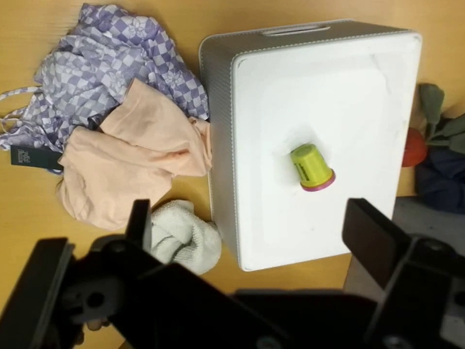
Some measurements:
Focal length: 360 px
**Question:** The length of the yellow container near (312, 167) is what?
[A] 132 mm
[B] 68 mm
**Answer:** [B]

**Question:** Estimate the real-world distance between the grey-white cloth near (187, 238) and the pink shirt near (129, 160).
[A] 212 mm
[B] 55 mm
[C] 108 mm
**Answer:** [A]

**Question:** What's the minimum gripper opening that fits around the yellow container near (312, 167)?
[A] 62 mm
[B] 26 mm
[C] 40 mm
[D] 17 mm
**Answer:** [C]

